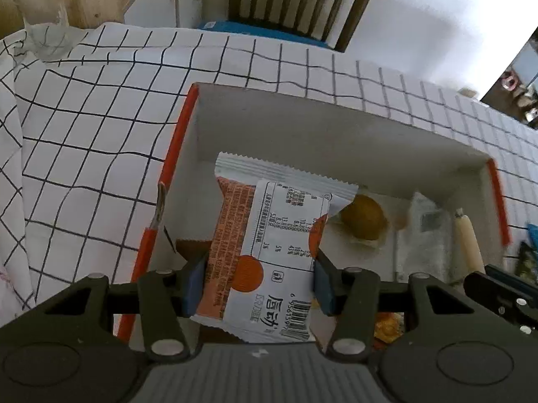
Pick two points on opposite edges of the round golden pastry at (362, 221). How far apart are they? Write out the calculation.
True span ≈ 3.9 cm
Edge pixels: (350, 234), (379, 204)
Span in the image = sqrt((379 - 350)^2 + (234 - 204)^2) = 42 px
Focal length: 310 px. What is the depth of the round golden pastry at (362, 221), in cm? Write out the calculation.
Distance from the camera = focal length * true span / span in the image = 310 * 3.9 / 42 = 28.8 cm
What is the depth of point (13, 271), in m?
0.21
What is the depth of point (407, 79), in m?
0.42
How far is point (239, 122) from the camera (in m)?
0.25
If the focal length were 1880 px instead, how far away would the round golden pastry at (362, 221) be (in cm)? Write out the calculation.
Distance from the camera = focal length * true span / span in the image = 1880 * 3.9 / 42 = 174.6 cm
